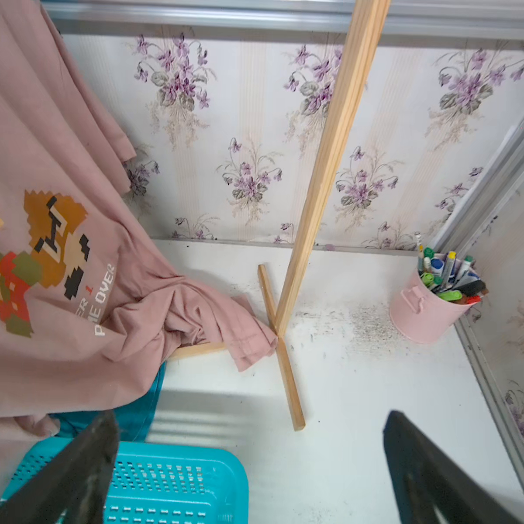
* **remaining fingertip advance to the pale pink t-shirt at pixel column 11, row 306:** 149 millimeters
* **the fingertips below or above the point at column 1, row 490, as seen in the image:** above
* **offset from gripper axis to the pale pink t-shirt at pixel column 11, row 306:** left: 210 millimeters and down: 61 millimeters
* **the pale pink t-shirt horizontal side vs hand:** left
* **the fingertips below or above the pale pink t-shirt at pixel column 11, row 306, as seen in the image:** below
